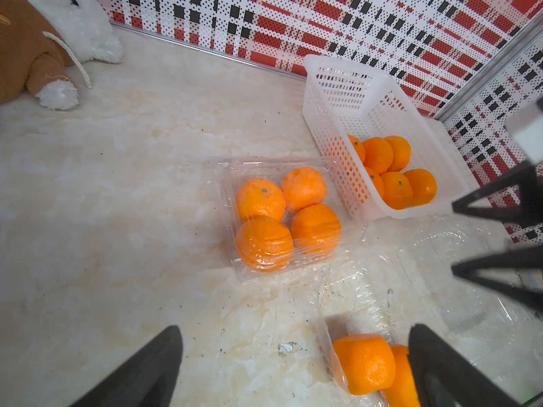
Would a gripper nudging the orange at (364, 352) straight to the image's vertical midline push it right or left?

left

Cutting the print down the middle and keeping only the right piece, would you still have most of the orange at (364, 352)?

yes

